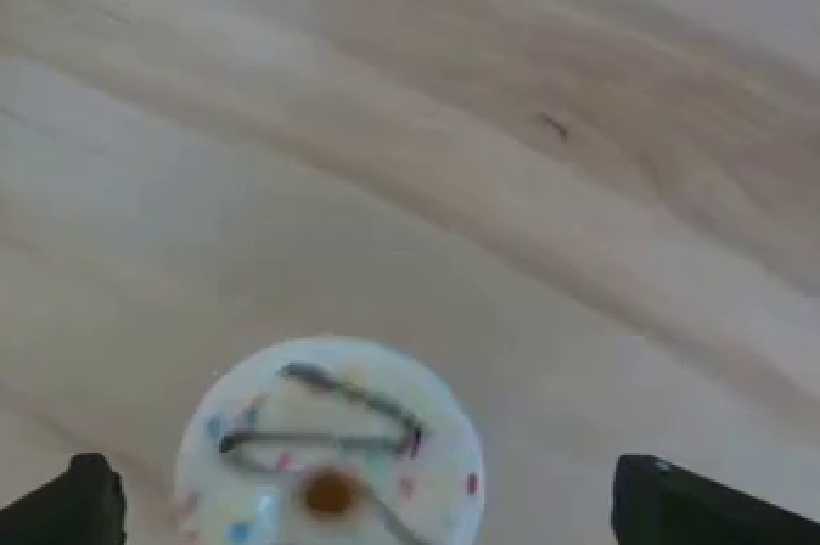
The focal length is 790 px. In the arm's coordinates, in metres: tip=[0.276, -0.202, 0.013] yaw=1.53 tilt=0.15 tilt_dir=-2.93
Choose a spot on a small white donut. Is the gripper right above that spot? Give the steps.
Small white donut: pixel (332, 492)
Going straight down, the gripper lands at: (370, 470)
Offset right in the image ≈ -0.006 m
Offset up in the image ≈ -0.003 m
Image right, in the arm's axes = (cos(yaw), sin(yaw)) = (cos(1.53), sin(1.53)) = (0.041, 0.999)
Image up, in the arm's axes = (-sin(yaw), cos(yaw)) = (-0.999, 0.041)
Move = offset right × image right + offset up × image up = -0.006 × (0.041, 0.999) + (-0.003) × (-0.999, 0.041) = (0.003, -0.006) m
Target = tip + move = (0.276, -0.202) + (0.003, -0.006) = (0.279, -0.208) m
Length of the move = √(0.003² + (-0.006)²) = 0.007 m
Lined up (within 0.02 m)? 0.007 < 0.02, so yes
